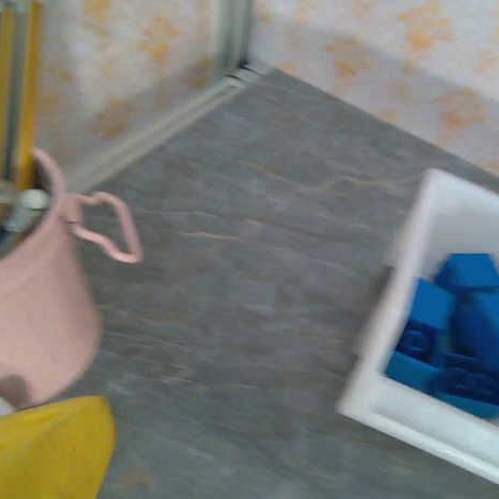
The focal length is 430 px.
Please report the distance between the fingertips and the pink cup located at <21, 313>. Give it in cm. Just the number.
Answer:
15.4
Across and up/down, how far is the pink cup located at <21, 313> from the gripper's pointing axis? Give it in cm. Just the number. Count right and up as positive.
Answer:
-12.8, -2.8
